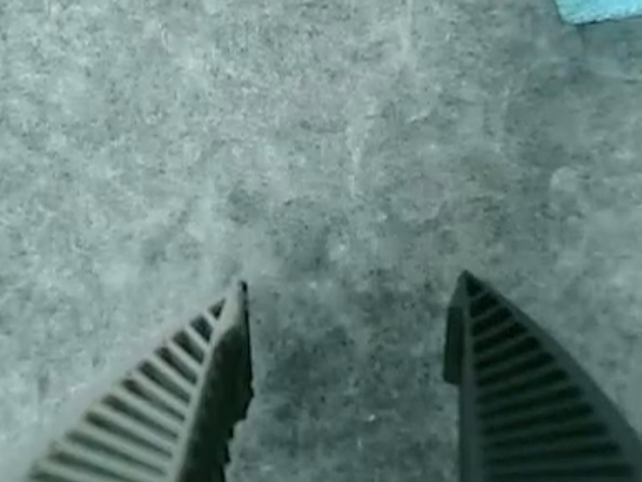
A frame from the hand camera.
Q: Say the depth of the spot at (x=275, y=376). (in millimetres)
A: About 152 millimetres.
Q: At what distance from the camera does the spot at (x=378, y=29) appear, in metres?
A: Its depth is about 0.165 metres.
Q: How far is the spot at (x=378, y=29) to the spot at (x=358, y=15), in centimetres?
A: Somewhere around 0.6 centimetres.
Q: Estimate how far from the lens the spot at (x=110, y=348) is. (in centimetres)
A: 15.4 centimetres or so.
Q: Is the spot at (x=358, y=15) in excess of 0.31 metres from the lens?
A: No
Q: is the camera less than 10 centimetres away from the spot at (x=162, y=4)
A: No
